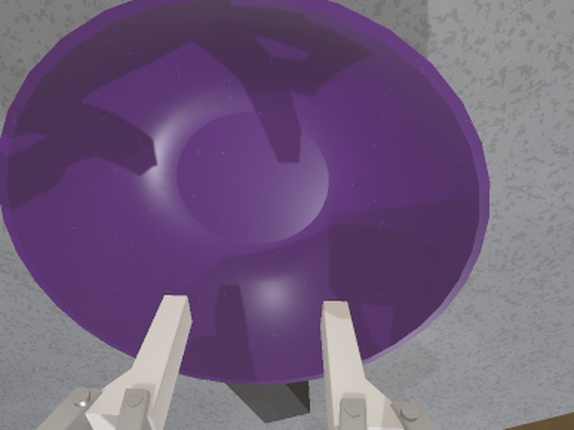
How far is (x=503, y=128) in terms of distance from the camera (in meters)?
0.16

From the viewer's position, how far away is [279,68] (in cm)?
13.1

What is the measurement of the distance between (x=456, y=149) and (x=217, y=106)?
0.09 metres

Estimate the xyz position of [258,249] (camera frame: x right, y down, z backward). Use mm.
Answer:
(-14, 17, -190)

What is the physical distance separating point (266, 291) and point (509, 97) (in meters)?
0.14

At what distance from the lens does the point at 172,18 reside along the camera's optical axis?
0.10 meters

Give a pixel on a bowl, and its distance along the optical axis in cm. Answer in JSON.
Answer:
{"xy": [242, 178], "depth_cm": 16.7}

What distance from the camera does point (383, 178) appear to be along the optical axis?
0.510ft

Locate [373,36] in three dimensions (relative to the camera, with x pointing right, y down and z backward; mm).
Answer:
(21, -43, -92)

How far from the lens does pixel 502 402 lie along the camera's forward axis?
27.7 cm

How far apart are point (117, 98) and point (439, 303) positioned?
0.14 m

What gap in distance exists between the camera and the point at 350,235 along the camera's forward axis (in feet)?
0.58

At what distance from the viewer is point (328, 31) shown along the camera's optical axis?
0.10 meters

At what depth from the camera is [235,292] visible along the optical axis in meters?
0.19
